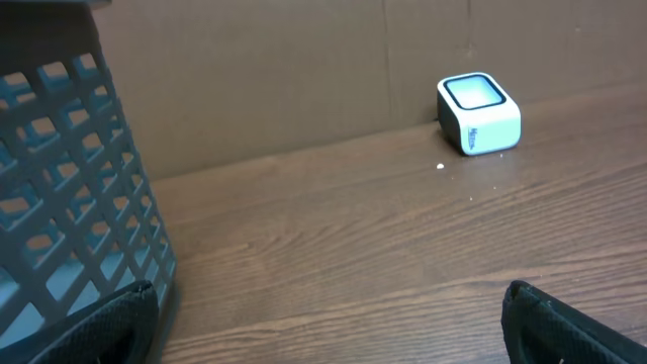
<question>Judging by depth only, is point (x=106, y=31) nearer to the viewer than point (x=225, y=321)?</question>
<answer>no</answer>
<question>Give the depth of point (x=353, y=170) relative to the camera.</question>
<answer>51.8 cm</answer>
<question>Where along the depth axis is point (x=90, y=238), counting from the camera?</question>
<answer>21.6 cm</answer>
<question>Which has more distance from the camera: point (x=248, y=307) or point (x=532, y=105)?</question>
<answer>point (x=532, y=105)</answer>
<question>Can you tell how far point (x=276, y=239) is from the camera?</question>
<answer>40.3 cm</answer>
